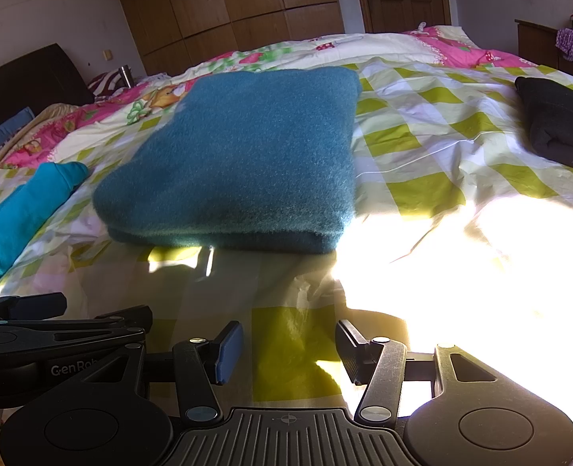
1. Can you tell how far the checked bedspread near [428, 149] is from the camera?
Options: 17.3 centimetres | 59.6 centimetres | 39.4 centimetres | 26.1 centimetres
26.1 centimetres
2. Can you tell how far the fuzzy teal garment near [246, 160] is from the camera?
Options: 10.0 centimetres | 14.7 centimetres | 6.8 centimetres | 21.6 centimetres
21.6 centimetres
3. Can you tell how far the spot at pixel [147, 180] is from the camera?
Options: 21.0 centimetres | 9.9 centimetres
21.0 centimetres
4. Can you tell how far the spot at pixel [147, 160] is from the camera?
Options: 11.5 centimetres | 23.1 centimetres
23.1 centimetres
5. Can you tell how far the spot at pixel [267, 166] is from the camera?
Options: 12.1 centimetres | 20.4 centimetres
20.4 centimetres
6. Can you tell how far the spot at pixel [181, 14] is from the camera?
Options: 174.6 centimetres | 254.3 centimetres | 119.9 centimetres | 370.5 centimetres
174.6 centimetres
